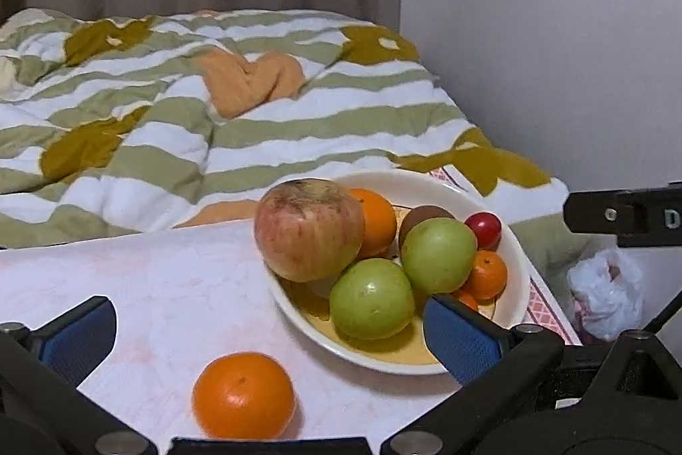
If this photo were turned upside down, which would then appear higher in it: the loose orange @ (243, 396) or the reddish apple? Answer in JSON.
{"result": "the loose orange"}
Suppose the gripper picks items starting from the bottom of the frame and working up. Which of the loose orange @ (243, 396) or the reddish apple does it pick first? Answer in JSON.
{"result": "the loose orange"}
